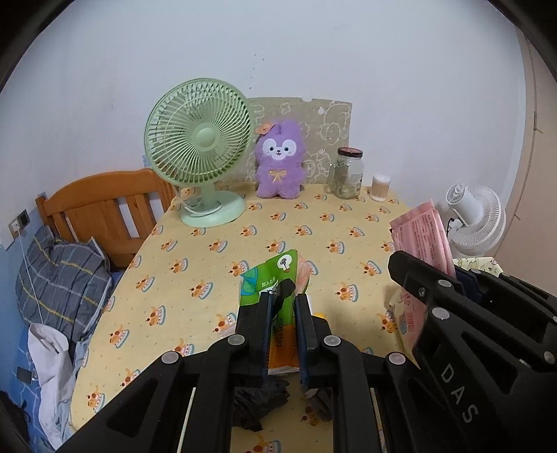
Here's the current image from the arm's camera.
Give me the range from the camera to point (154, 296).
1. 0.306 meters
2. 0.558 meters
1.
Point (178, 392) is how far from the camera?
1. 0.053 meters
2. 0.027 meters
1.
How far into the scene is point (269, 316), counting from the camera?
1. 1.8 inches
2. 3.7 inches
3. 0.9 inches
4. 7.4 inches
2.
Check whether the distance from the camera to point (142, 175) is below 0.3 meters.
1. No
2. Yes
1.
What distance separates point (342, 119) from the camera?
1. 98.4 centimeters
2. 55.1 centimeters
2.
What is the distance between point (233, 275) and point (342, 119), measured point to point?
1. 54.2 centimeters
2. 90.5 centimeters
1.
